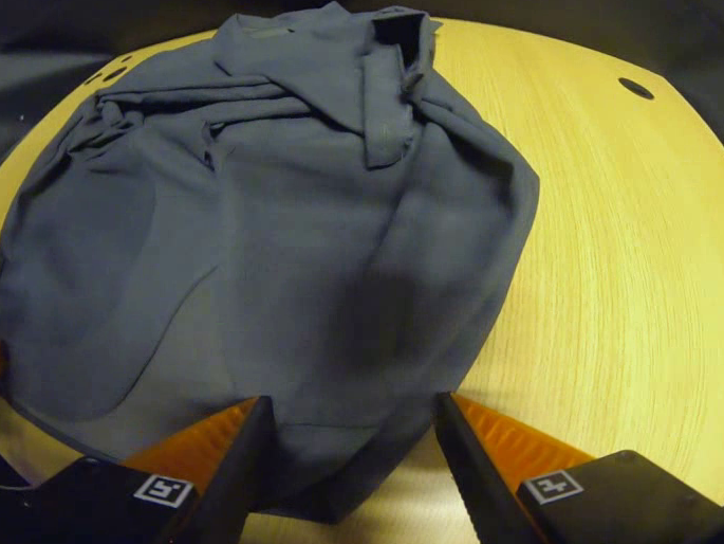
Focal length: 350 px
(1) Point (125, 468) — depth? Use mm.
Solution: About 64 mm
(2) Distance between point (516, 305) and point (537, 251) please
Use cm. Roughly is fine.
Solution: About 4 cm
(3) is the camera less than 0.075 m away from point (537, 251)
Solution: No
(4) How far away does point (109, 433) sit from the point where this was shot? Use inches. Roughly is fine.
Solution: About 5 in
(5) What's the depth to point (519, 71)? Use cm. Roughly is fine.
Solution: About 28 cm
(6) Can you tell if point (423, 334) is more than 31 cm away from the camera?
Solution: No
